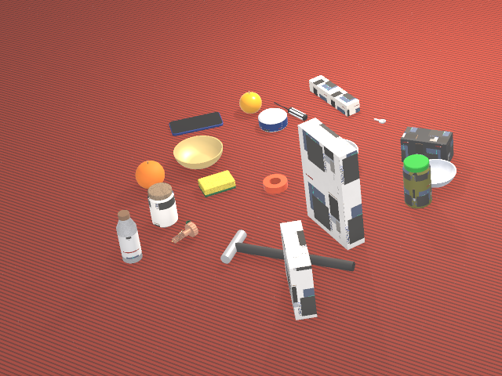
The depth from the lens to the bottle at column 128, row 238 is 3.45m.
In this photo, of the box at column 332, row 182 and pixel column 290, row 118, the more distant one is pixel column 290, row 118.
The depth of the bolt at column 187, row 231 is 3.54m.
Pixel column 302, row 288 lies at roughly 3.18m from the camera.
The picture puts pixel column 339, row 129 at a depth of 3.90m.
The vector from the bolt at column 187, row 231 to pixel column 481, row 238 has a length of 0.76m.
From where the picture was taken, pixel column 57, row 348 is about 3.25m away.
